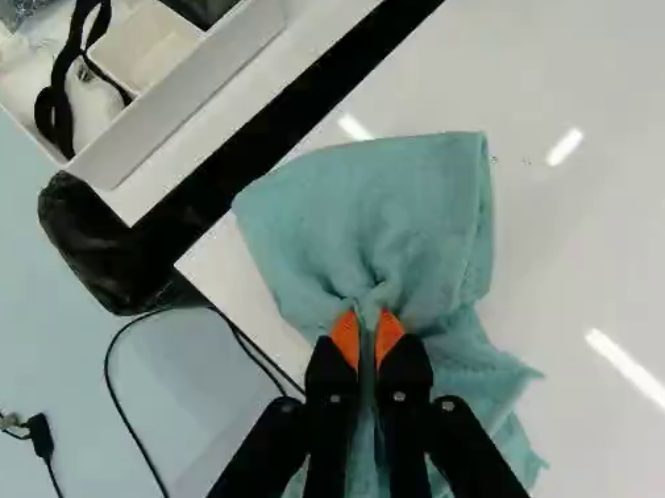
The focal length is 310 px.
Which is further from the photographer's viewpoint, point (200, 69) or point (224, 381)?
point (224, 381)

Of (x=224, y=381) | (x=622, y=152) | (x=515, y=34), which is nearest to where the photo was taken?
(x=622, y=152)

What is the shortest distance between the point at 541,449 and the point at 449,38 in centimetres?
31.4

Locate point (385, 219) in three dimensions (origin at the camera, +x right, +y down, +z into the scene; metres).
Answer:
(0.031, -0.017, 0.185)

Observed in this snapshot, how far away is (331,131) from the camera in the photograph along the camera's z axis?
249 millimetres

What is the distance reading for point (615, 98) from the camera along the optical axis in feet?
0.775

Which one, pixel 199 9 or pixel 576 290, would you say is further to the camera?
pixel 199 9

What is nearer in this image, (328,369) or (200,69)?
(328,369)

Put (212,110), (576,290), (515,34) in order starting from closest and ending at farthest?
(576,290), (515,34), (212,110)

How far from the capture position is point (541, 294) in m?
0.203

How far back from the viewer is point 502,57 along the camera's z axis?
0.254 m

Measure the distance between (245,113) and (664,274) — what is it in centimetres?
37.3

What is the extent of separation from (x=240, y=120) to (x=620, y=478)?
16.11 inches

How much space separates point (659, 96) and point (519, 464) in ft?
0.997

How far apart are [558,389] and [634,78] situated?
25.9 cm

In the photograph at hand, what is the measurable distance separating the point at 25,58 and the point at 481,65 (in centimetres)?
45.1

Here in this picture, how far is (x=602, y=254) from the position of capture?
0.206m

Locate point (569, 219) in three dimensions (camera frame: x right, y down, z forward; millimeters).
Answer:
(173, -22, 215)

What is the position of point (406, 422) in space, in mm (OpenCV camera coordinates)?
(27, 64, 110)

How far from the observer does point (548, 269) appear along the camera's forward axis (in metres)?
0.207

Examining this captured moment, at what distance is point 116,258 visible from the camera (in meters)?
0.686

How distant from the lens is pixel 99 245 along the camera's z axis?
0.696 meters

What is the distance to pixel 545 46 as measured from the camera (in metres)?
0.253
